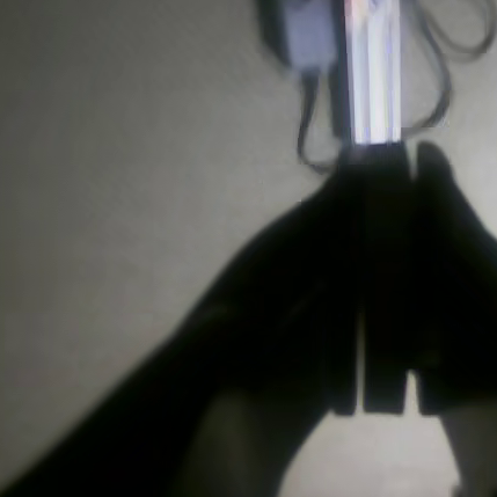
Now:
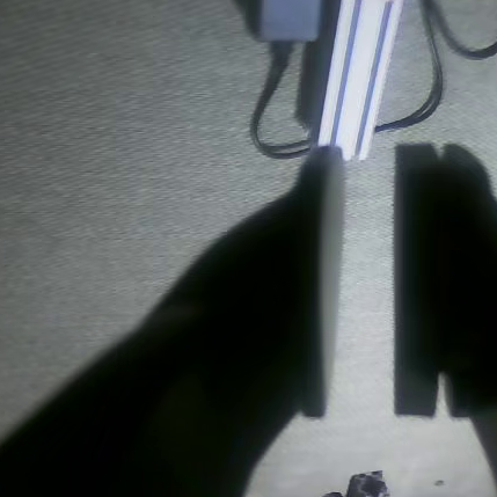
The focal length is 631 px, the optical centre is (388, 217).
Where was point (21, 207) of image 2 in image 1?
[124, 258]
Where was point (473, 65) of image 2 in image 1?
[472, 63]
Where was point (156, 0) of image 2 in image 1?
[206, 59]
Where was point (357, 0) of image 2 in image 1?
[363, 24]
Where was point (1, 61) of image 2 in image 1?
[96, 134]
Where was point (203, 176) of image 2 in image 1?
[266, 203]
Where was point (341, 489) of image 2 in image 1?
out of view
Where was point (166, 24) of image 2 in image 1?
[216, 78]
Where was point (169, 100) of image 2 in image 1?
[229, 140]
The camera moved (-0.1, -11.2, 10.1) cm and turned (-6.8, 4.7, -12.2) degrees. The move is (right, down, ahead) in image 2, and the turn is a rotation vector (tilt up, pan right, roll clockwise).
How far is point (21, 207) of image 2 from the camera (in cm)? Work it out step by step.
In image 1: (124, 258)
Lens distortion: small
With the camera's turn undone = (124, 258) rotated by (6.8, -4.7, 12.2) degrees = (65, 119)
Parallax in y = 119 - 207 = -88 px
Pixels from centre = 119 - 217 = -98 px
Depth = (focal length * move down - pixels from centre * move ahead) / parallax = (631 * (-11.2) - (-98) * 10.1) / (-88) = (-7067.2 - (-989.8)) / (-88) = -6077.4 / (-88) = 69.1 cm
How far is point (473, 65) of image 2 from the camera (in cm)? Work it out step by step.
In image 1: (472, 63)
Lens distortion: small
With the camera's turn undone = (472, 63) rotated by (6.8, -4.7, 12.2) degrees = (462, 0)
Parallax in y = 0 - 65 = -65 px
Pixels from centre = 0 - 217 = -217 px
Depth = (focal length * move down - pixels from centre * move ahead) / parallax = (631 * (-11.2) - (-217) * 10.1) / (-65) = (-7067.2 - (-2191.7)) / (-65) = -4875.5 / (-65) = 75.0 cm
